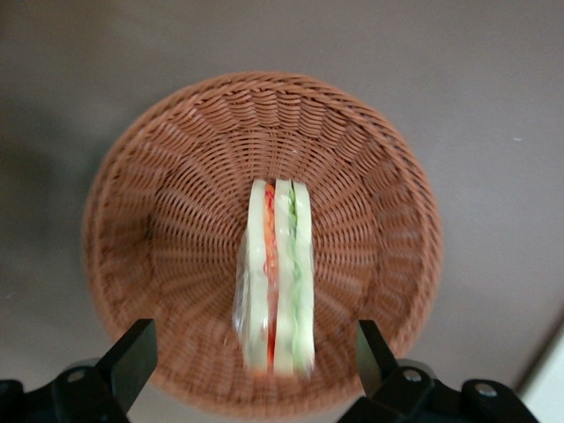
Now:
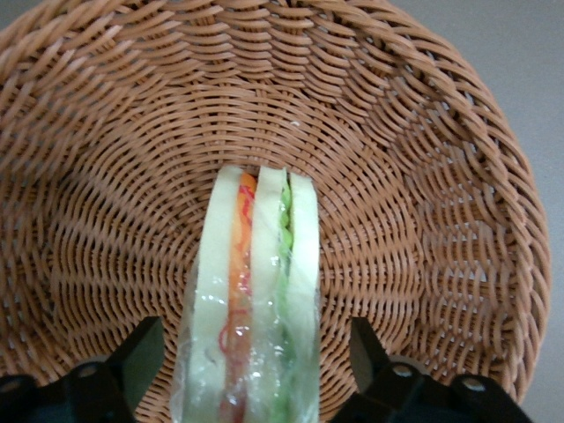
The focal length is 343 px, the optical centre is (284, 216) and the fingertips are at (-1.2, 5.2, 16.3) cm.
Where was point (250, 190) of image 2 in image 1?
[271, 193]
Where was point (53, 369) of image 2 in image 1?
[156, 309]
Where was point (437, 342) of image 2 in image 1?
[389, 279]
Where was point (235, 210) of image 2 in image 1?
[264, 204]
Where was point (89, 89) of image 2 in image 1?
[176, 141]
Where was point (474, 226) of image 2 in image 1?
[402, 207]
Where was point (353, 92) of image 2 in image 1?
[327, 132]
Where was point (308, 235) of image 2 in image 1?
[305, 217]
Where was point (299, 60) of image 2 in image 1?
[294, 117]
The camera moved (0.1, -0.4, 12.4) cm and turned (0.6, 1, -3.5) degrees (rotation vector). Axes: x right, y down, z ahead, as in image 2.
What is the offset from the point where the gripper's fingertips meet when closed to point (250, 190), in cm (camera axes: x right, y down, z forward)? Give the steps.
Same point in image 1: (271, 193)
Lens distortion: small
Without the rotation = (271, 193) rotated by (-0.6, -1, 3.5) degrees = (266, 196)
Shift in x = 266 - 250 = 16 px
Pixels from centre = 266 - 284 = -18 px
Depth = (focal length * move right - pixels from centre * move ahead) / shift = (343 * 0.1 - (-18) * 12.4) / 16 = (34.3 - (-223.2)) / 16 = 257.5 / 16 = 16.1 cm
Right of the camera = (x - centre x) * depth / focal length = (250 - 284) * 16.1 / 343 = -1.6 cm
Down from the camera = (y - centre y) * depth / focal length = (190 - 216) * 16.1 / 343 = -1.2 cm
From the fingertips = (right, down, depth) - fingertips = (-1.6, -1.2, 16.1) - (-1.2, 5.2, 16.3) = (-0.4, -6.4, -0.2) cm
Would the fingertips close on that exact spot? no
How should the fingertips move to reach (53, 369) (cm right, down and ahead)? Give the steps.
Same point in image 1: (156, 309)
Lens distortion: small
Without the rotation = (156, 309) rotated by (-0.6, -1, 3.5) degrees = (143, 305)
Shift in x = 143 - 53 = 90 px
Pixels from centre = 143 - 284 = -141 px
Depth = (focal length * move right - pixels from centre * move ahead) / shift = (343 * 0.1 - (-141) * 12.4) / 90 = (34.3 - (-1748.4)) / 90 = 1782.7 / 90 = 19.8 cm
Right of the camera ~ -13.5 cm
Down from the camera ~ 8.9 cm
From the fingertips = (right, down, depth) - fingertips = (-13.5, 8.9, 19.8) - (-1.2, 5.2, 16.3) = (-12.3, 3.7, 3.5) cm
Would the fingertips close on that exact spot? no
